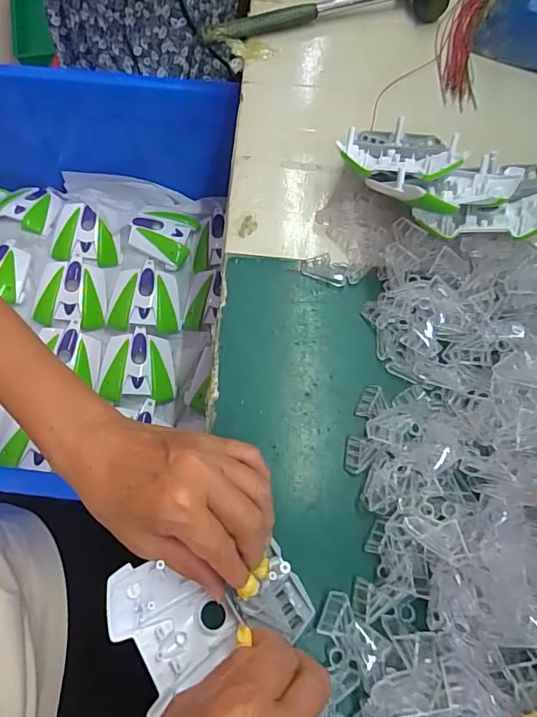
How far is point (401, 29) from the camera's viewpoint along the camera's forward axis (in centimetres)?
51.9

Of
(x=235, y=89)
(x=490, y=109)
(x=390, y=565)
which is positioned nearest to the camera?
(x=390, y=565)

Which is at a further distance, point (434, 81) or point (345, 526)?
point (434, 81)

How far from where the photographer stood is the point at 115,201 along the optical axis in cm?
65.8

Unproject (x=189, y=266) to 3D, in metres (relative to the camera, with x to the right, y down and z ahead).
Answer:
(-0.118, -0.135, 0.665)

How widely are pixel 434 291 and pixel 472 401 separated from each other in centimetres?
8.8

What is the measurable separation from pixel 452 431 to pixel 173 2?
2.100 feet

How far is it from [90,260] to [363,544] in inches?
20.15

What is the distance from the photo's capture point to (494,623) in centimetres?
29.0

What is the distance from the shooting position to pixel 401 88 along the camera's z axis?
489mm

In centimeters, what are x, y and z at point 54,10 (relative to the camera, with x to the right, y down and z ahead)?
(-29.3, -47.7, 59.2)

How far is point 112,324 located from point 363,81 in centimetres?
40.4

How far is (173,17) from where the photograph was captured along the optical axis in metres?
0.603

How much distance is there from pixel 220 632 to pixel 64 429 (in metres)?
0.158

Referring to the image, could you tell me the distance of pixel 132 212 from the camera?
2.196 ft

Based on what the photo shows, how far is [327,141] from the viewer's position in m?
0.452

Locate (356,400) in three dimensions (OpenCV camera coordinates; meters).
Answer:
(0.065, 0.031, 0.362)

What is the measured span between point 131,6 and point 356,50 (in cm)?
30.9

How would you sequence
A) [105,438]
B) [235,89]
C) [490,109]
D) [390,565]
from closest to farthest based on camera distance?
[105,438] → [390,565] → [490,109] → [235,89]

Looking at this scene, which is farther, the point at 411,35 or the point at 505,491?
the point at 411,35

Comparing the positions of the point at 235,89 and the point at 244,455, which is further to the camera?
the point at 235,89

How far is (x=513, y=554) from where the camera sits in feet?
0.973

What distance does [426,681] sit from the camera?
28.0 centimetres
